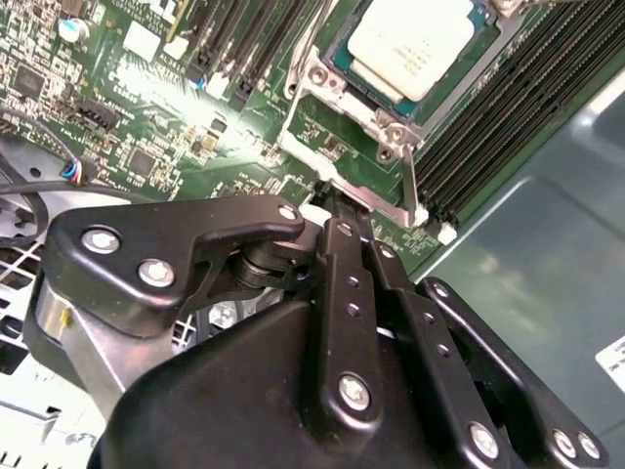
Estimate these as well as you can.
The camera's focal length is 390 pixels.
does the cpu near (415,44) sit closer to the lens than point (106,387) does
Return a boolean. False
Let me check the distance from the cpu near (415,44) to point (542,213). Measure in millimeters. Just about 98 millimeters.
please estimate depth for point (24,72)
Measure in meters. Maybe 0.177 meters.
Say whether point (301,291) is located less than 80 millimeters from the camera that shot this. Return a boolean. False
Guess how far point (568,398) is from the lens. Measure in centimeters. I'd estimate 13.1 centimeters.
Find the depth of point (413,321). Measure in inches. Depth: 3.7 inches.
